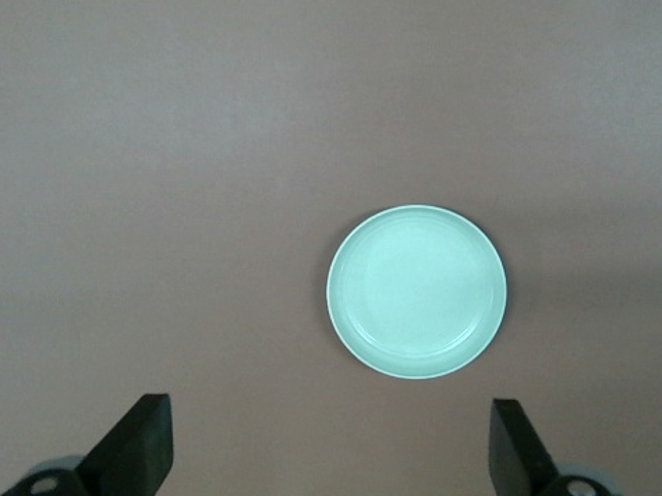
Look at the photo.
Euclidean distance the mint plate at 416,291 to pixel 613,425: 29.0 cm.
range to the mint plate at 416,291: 62.1 cm.
depth at pixel 80,22: 60.6 cm.
pixel 20,413 to pixel 616,337 dist: 72.9 cm.
3D dist pixel 304,117 to pixel 80,22: 27.2 cm.
d(pixel 432,13, pixel 243,386): 48.4 cm.
distance from camera to pixel 20,413: 70.1 cm.
